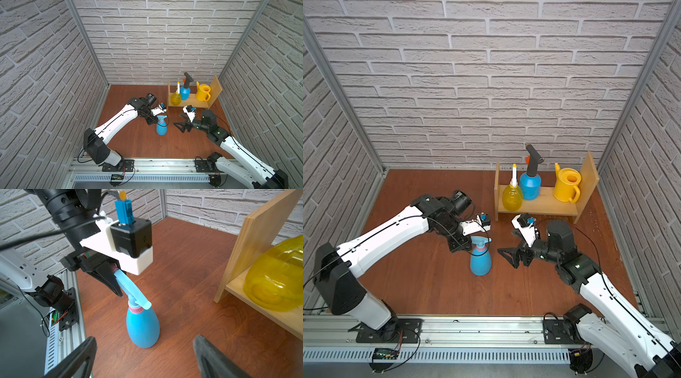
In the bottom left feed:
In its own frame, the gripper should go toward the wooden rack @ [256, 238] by 0.205 meters to the right and 0.067 meters up.
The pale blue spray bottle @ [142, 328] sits 0.148 meters from the gripper's fingertips.
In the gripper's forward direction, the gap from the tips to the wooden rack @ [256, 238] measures 0.151 meters.
